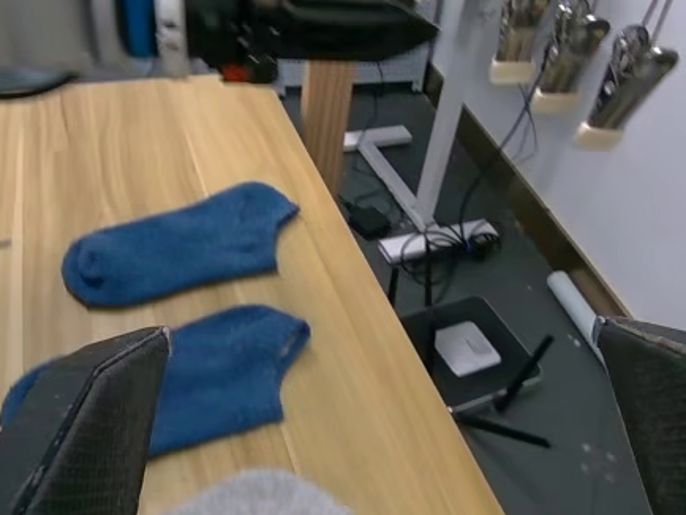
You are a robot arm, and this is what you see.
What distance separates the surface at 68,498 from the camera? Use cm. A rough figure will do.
About 6 centimeters.
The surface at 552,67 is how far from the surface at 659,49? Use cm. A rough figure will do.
About 5 centimeters.
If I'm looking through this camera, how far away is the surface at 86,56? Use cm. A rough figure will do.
About 27 centimeters.
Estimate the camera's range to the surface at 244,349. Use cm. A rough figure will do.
About 39 centimeters.
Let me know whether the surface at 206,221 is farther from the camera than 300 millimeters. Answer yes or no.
Yes.
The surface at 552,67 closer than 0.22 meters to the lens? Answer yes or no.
No.
